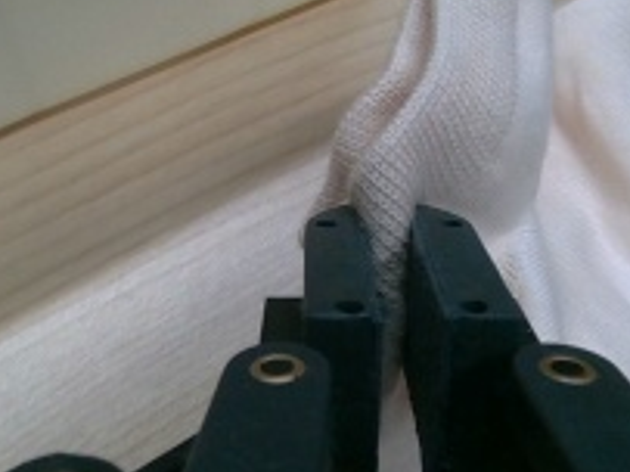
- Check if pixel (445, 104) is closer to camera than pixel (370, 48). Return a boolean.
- True
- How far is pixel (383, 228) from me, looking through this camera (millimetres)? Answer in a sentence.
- It's 103 mm away.
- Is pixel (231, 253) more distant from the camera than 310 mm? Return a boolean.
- False
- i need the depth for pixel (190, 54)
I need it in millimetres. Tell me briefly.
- Estimated at 170 mm.
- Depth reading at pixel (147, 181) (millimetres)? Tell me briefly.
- 152 mm.
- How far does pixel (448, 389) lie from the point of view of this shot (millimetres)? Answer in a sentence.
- It's roughly 78 mm from the lens.
